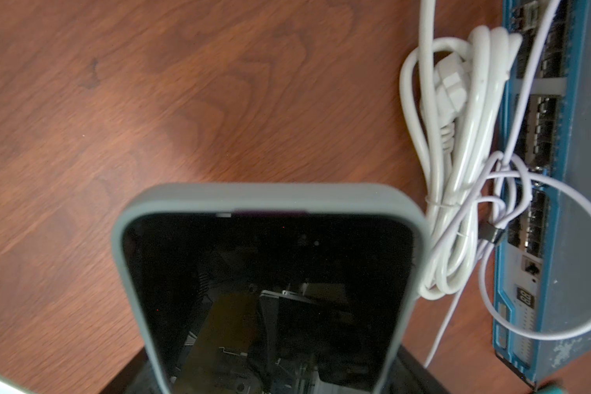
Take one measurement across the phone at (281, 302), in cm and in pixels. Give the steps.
Actual span: about 7.5 cm
Endpoints: (130, 302), (414, 302)
Span in pixels = 414 - 130 = 284 px
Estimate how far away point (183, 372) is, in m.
0.087
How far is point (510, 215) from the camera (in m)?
0.210
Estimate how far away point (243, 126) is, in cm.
15.5
